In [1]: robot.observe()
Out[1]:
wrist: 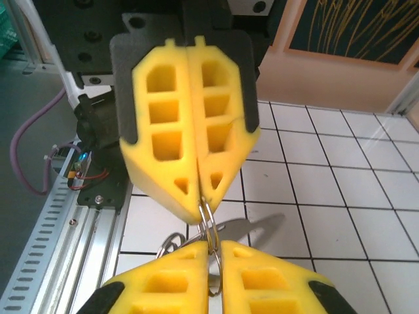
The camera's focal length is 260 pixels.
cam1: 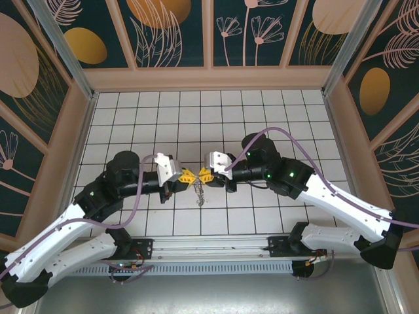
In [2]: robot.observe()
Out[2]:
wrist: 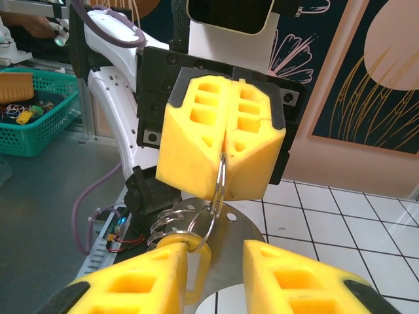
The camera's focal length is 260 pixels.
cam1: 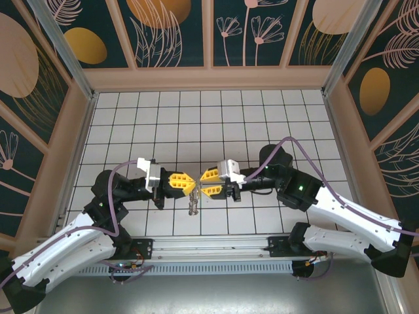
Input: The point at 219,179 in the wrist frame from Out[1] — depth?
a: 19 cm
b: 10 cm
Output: b: 10 cm
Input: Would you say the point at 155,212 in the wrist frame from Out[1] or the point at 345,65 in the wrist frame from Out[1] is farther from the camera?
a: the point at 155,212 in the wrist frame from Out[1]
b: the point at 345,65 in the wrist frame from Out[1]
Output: b: the point at 345,65 in the wrist frame from Out[1]
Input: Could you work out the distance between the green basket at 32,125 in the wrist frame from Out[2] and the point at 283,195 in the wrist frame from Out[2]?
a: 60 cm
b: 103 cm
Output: a: 60 cm
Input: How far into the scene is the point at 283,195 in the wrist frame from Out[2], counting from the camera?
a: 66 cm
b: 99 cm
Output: a: 66 cm
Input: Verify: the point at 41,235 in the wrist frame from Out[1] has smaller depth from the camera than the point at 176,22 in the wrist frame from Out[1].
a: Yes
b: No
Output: b: No
